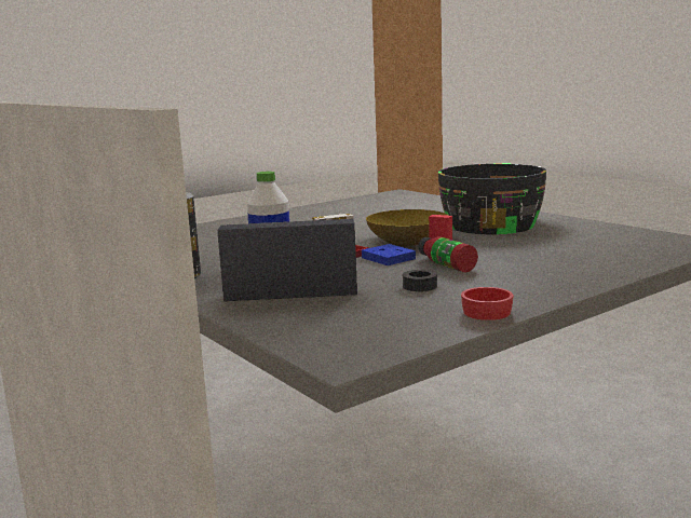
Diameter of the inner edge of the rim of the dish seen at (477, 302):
6 centimetres
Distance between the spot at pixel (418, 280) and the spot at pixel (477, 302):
14 centimetres
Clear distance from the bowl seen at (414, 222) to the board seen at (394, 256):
2 centimetres
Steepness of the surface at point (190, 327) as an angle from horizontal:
90 degrees
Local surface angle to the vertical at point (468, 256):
0 degrees
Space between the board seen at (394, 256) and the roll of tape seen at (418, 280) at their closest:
10 centimetres
